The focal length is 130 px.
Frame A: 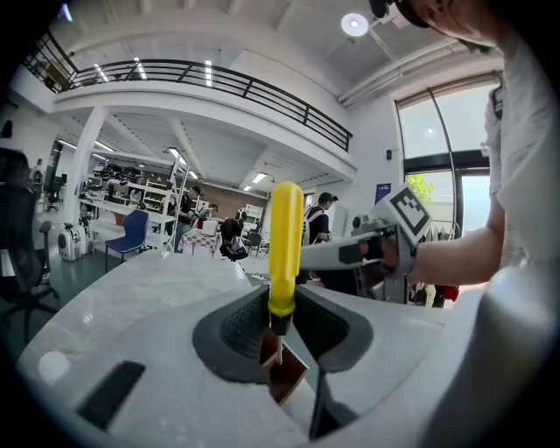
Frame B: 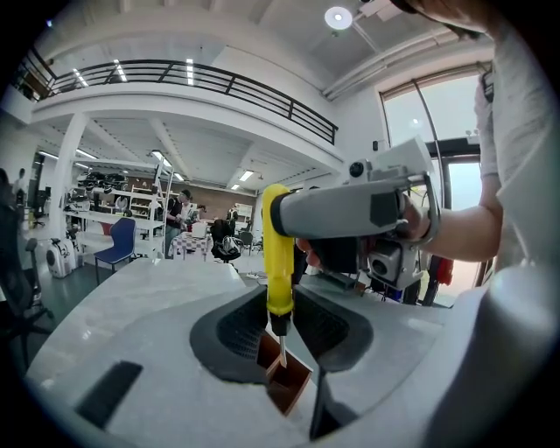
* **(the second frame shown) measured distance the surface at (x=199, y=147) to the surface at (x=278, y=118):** 226 centimeters
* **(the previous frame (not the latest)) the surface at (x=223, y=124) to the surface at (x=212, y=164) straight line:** 308 centimeters
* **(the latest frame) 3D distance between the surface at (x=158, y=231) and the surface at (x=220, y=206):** 271 centimeters
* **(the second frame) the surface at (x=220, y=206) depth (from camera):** 539 centimeters
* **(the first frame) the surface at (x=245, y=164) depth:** 391 centimeters
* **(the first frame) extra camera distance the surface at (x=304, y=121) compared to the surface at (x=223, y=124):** 68 centimeters
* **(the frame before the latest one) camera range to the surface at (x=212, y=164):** 432 centimeters
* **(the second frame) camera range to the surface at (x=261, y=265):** 369 centimeters
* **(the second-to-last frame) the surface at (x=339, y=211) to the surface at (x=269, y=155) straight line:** 225 centimeters
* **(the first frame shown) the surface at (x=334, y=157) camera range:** 255 centimeters
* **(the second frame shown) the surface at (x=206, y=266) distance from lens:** 77 centimeters
